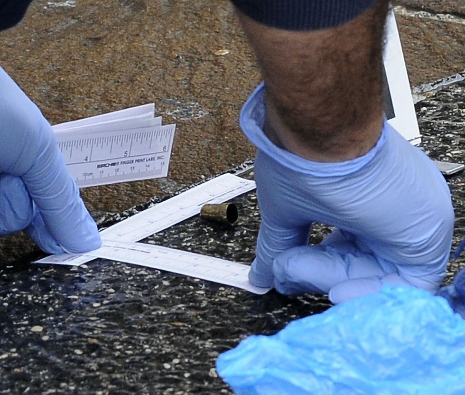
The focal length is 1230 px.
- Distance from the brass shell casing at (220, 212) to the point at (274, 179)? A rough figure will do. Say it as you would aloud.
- Sixteen centimetres
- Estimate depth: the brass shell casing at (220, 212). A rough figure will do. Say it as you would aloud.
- Seventy-eight centimetres
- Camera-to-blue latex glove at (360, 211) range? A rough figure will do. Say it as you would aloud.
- Sixty-one centimetres
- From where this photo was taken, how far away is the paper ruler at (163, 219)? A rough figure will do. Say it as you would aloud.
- Eighty-one centimetres
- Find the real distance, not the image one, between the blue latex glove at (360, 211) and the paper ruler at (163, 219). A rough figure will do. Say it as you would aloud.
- Twenty-three centimetres
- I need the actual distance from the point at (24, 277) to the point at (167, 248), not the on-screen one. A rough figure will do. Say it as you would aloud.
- Nine centimetres
